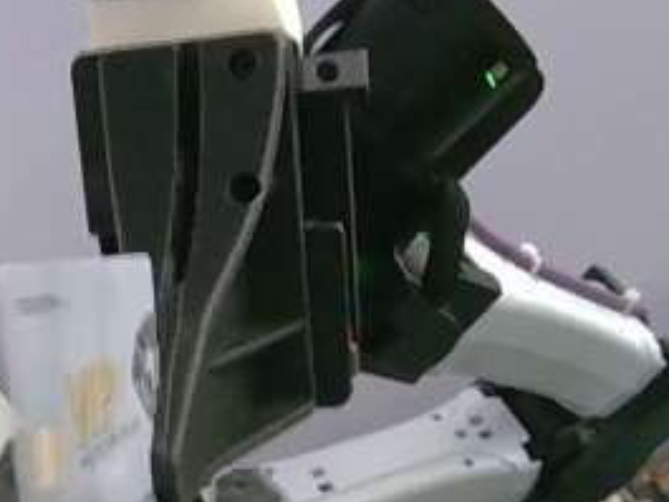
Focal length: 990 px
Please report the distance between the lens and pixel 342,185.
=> 28.3 centimeters.
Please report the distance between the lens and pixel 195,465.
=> 20.8 centimeters.
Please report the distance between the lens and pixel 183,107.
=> 25.6 centimeters.
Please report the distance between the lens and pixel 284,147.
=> 26.1 centimeters.
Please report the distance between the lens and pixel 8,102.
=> 76.4 centimeters.
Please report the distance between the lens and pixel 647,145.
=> 75.5 centimeters.
